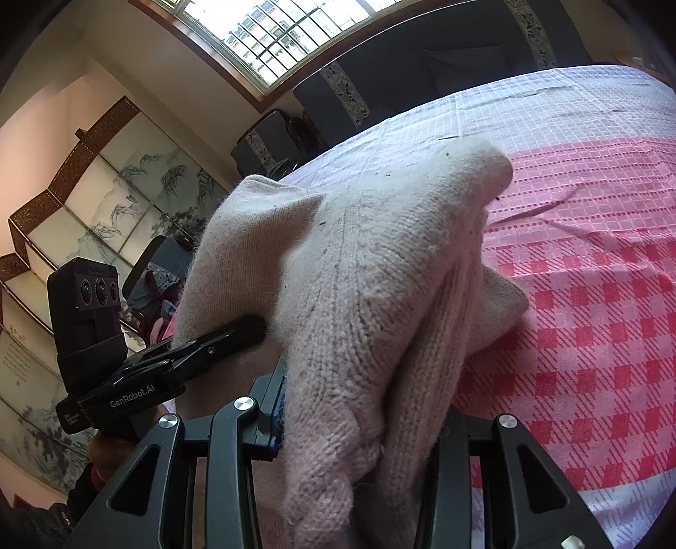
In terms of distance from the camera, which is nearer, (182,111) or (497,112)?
(497,112)

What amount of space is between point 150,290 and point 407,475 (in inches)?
68.82

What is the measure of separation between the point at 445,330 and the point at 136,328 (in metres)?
2.044

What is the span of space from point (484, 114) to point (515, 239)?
26.5 cm

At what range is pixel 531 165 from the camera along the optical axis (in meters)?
0.171

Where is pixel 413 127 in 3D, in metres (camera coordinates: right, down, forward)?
(0.132, -0.280, 0.376)

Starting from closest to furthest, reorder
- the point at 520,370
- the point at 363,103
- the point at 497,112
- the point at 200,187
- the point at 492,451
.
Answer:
1. the point at 492,451
2. the point at 520,370
3. the point at 497,112
4. the point at 363,103
5. the point at 200,187

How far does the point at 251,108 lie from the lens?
141.8 cm

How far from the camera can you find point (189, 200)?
1791mm

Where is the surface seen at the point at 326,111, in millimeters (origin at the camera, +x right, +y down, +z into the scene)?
(-56, -952, 1168)

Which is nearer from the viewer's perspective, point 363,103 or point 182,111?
point 363,103

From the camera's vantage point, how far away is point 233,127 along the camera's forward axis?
158.9cm

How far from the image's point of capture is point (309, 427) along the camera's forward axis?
6.4cm

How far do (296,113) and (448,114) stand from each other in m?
1.424

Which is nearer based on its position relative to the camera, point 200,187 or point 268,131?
point 268,131

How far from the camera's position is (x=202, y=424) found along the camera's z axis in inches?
2.83

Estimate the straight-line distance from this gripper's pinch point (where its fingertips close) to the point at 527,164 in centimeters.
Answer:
23.8

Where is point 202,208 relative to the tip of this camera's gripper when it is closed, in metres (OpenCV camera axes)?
(-1.111, -0.700, 1.752)

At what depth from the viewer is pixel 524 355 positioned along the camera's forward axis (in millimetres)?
112

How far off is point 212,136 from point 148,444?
2285mm

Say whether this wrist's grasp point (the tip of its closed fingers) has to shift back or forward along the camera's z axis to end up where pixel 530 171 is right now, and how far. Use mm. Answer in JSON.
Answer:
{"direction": "forward", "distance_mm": 40}

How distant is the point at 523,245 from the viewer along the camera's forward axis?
145 millimetres

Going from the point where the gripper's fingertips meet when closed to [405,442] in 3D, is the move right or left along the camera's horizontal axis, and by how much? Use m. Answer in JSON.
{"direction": "right", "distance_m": 0.019}

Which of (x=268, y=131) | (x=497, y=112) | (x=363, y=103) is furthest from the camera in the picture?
(x=268, y=131)

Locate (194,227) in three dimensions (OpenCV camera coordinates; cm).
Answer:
(-116.3, -50.2, 187.2)

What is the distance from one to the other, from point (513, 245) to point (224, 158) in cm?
230.0

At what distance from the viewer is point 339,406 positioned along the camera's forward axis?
0.065 m
